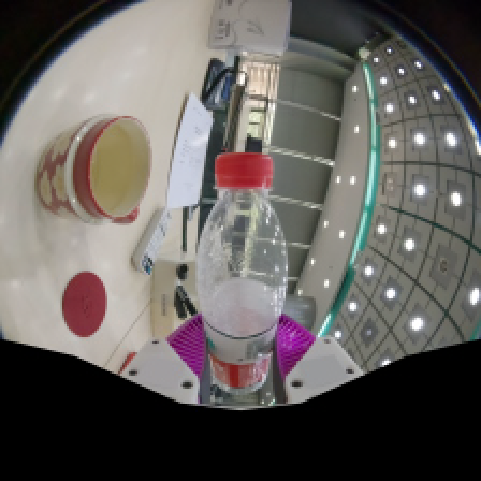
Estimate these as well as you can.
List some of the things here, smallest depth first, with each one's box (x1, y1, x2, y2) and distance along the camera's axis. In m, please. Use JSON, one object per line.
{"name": "white remote control", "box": [133, 208, 172, 275], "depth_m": 0.287}
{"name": "white paper sheet", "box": [167, 94, 213, 208], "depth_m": 0.415}

